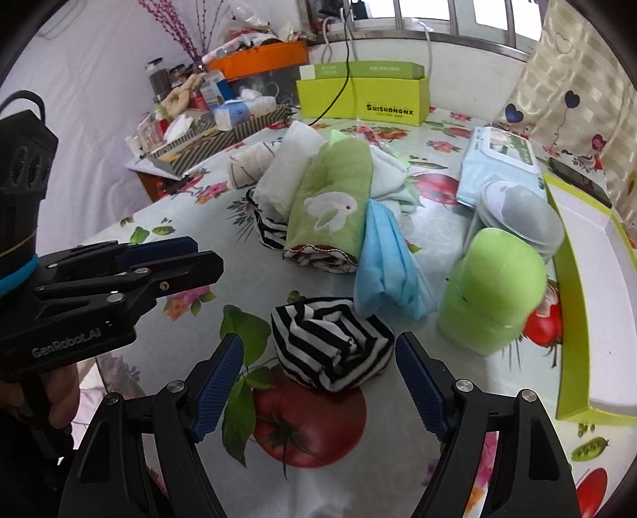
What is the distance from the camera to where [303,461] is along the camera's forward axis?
10.3cm

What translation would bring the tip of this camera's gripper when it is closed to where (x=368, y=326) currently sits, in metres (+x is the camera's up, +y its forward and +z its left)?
(0.006, 0.002, -0.027)

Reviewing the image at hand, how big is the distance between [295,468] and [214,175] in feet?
1.287

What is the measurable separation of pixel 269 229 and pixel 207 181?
0.212m

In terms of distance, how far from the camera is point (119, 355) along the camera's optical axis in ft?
0.521

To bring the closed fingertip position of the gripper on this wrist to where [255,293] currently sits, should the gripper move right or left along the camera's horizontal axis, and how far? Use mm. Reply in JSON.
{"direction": "left", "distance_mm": 48}

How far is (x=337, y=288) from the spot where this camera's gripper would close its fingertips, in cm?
5.3

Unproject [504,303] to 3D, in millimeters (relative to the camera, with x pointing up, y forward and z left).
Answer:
(-14, 85, -83)

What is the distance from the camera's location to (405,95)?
0.348 m

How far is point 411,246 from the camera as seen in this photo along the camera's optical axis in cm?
18.9

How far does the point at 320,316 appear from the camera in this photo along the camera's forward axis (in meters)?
0.130

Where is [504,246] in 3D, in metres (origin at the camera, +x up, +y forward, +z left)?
(0.012, 0.099, -0.096)

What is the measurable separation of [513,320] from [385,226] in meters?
0.096

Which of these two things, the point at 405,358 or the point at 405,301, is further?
the point at 405,301

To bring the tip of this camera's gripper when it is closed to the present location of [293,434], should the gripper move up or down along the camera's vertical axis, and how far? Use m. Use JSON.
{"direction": "down", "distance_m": 0.055}

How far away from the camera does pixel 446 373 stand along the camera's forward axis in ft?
0.256

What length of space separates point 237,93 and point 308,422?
2.651 ft

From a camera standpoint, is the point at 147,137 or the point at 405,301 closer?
the point at 405,301

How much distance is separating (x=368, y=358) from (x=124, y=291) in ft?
0.389

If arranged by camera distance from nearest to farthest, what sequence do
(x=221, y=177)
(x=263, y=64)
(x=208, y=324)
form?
(x=208, y=324) → (x=221, y=177) → (x=263, y=64)

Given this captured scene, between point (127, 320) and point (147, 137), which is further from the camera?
point (147, 137)

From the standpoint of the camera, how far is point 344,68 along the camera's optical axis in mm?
357

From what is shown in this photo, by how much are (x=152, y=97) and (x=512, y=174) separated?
1.212m

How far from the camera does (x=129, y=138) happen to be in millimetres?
667

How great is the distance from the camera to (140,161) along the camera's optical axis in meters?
0.638

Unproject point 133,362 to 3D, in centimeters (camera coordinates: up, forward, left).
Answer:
(-7.7, 15.4, 15.6)

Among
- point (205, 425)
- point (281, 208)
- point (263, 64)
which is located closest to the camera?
point (205, 425)
